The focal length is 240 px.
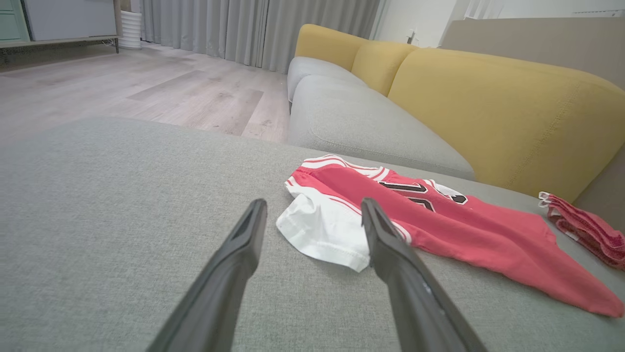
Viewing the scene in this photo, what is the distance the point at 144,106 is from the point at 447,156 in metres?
1.556

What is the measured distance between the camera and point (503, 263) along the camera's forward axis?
245 mm

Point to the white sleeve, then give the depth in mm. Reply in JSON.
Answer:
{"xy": [322, 235], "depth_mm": 220}

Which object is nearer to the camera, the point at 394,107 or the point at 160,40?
the point at 394,107

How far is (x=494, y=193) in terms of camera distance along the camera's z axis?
481mm

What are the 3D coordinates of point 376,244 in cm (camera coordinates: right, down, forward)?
(2.3, 2.1, 8.5)

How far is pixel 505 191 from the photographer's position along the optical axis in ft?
1.715

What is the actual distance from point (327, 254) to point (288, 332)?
0.226ft

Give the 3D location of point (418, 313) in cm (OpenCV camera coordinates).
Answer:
(2.8, 3.3, 6.1)

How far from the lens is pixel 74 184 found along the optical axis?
23.5 centimetres

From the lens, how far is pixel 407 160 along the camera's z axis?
0.658 metres

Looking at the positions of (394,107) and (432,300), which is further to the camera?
(394,107)

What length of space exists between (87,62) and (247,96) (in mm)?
1273

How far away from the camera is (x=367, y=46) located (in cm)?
221.3

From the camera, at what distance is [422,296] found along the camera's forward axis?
6.4cm

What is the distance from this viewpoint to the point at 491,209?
34.5cm

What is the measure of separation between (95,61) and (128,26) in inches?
34.56
